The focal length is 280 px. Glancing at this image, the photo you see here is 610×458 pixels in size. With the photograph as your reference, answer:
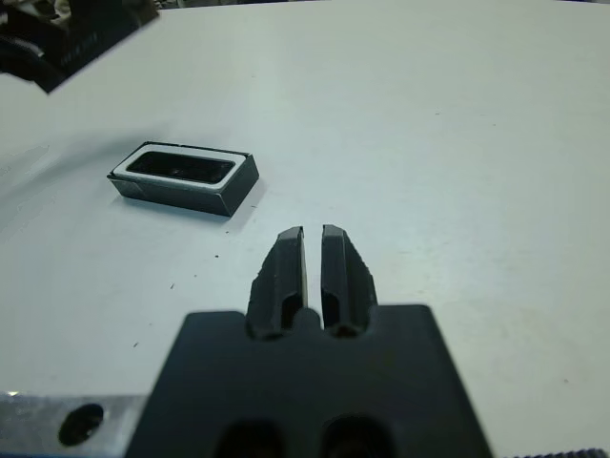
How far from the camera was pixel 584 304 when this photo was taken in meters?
0.140

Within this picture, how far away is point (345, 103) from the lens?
295 millimetres

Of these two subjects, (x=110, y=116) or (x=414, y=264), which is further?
(x=110, y=116)

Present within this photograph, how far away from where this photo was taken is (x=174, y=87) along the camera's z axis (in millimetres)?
377

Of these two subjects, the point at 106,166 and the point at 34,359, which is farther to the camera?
the point at 106,166

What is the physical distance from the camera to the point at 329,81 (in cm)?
33.3

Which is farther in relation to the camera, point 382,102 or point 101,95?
point 101,95

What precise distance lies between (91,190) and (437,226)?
0.287m

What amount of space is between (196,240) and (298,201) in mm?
77

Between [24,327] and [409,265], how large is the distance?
0.234 metres

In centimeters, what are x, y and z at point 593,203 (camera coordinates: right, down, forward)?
(18.0, -2.7, 17.9)

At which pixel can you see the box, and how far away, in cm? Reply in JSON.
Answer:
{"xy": [183, 177], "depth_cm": 20.6}

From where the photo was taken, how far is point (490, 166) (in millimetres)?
212

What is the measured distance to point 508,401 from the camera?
11.9cm

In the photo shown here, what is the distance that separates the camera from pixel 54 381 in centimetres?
14.3

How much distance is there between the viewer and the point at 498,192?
195 mm

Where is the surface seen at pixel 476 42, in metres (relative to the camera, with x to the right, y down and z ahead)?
(0.207, -0.260, 0.359)
